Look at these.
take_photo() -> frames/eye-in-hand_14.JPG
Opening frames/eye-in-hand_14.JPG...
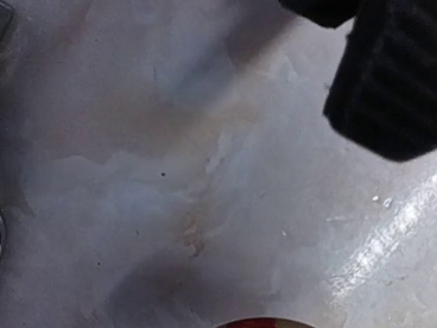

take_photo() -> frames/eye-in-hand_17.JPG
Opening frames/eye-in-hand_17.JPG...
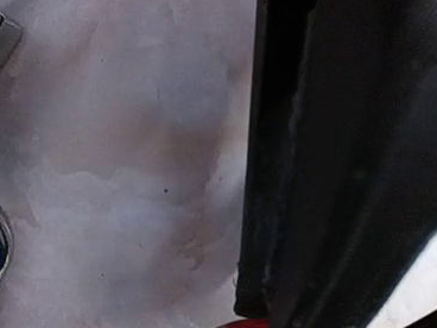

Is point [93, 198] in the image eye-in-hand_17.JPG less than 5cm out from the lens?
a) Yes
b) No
b
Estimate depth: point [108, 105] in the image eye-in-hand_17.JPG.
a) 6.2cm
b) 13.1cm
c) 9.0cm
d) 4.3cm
b
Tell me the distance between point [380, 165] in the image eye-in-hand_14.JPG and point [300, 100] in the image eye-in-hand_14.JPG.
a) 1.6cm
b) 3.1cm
b
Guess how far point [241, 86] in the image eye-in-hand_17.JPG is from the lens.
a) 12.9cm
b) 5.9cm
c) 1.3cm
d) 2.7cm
a
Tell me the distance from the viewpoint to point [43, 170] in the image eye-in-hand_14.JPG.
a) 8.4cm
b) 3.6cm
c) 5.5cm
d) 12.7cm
d
